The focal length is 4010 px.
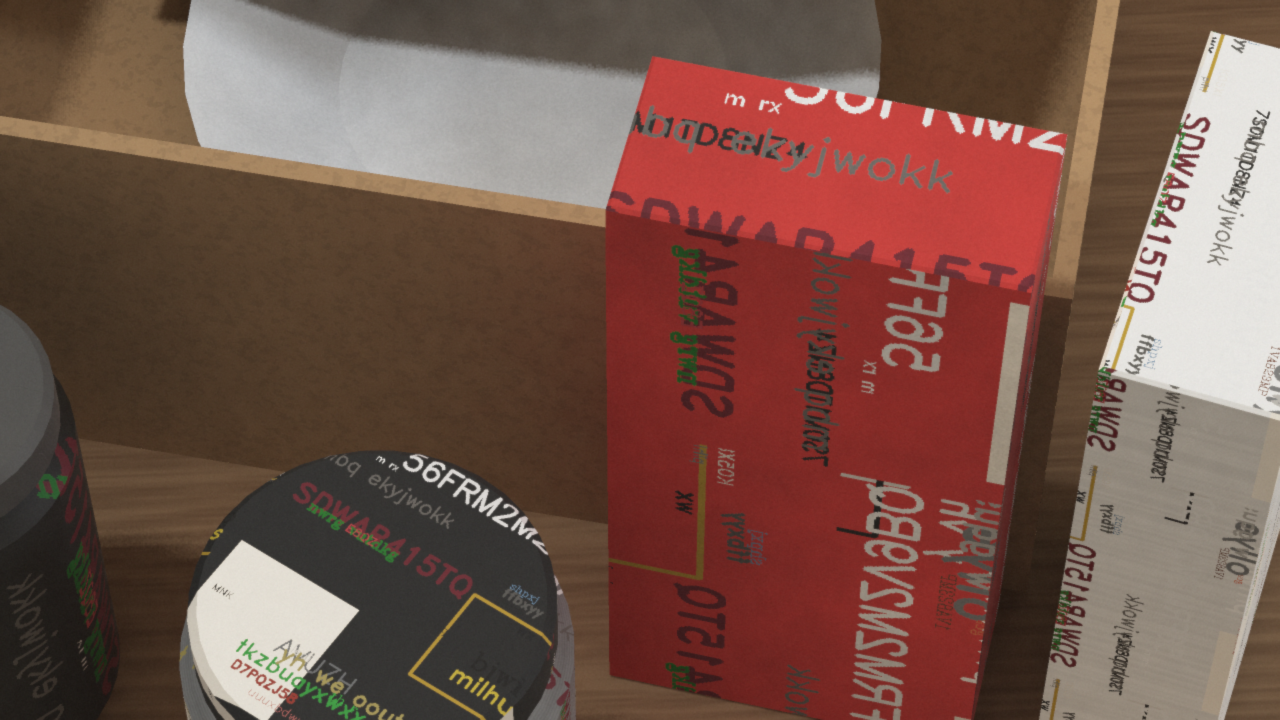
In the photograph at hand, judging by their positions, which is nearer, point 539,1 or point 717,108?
point 717,108

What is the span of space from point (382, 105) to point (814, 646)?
0.207 m

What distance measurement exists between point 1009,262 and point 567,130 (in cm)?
26.1

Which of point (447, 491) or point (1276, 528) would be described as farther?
point (1276, 528)

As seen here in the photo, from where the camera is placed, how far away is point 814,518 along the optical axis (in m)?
0.863

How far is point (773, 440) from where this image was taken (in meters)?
0.842

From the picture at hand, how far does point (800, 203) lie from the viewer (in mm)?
790

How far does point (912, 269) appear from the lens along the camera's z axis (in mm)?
782

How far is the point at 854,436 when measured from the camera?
2.735ft

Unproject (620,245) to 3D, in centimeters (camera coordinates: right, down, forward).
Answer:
(-0.4, -2.3, 79.8)

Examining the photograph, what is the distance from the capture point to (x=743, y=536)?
2.873 feet

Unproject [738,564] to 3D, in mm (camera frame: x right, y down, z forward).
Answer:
(22, 45, 886)

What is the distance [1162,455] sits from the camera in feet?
2.604

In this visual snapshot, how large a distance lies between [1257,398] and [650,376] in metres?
0.132

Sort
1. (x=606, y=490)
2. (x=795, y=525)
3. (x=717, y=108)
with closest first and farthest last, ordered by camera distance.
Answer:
(x=717, y=108) → (x=795, y=525) → (x=606, y=490)

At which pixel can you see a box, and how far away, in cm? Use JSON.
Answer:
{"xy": [817, 390], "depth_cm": 82.3}

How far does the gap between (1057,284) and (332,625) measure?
175mm

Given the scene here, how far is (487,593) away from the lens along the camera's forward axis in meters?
0.805
